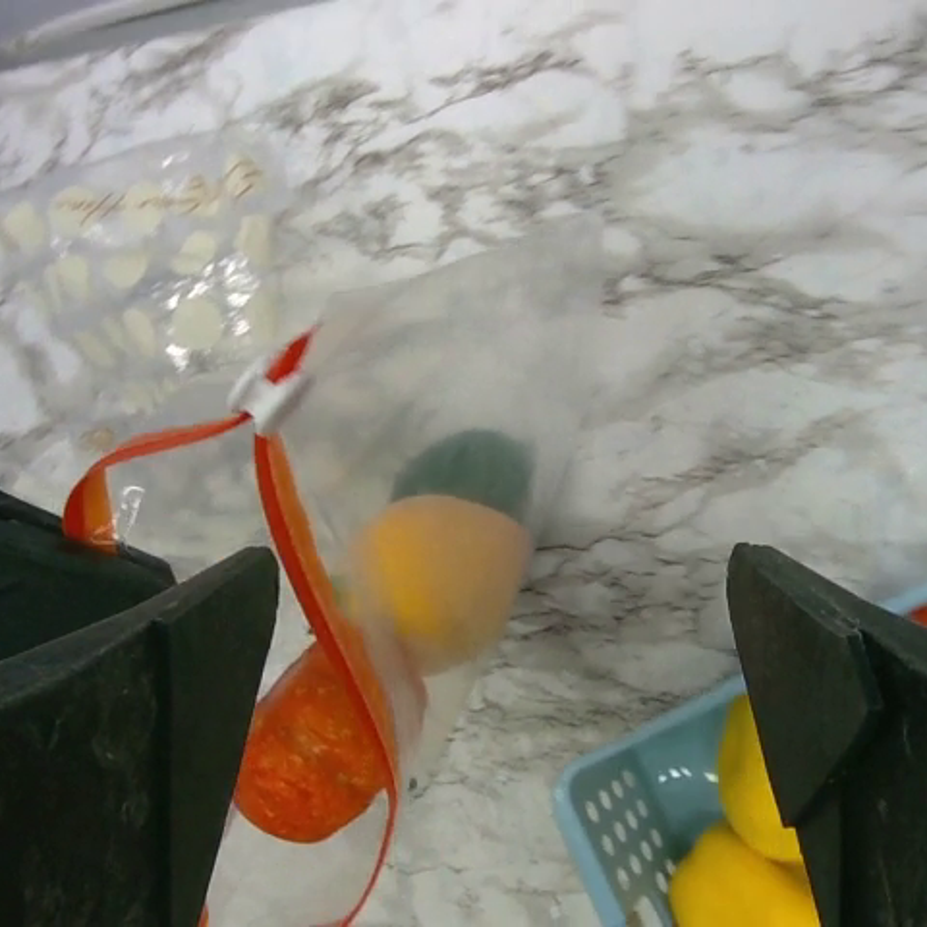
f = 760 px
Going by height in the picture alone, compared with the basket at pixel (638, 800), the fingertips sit higher.
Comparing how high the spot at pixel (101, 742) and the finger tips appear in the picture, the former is lower.
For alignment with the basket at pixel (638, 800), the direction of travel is right.
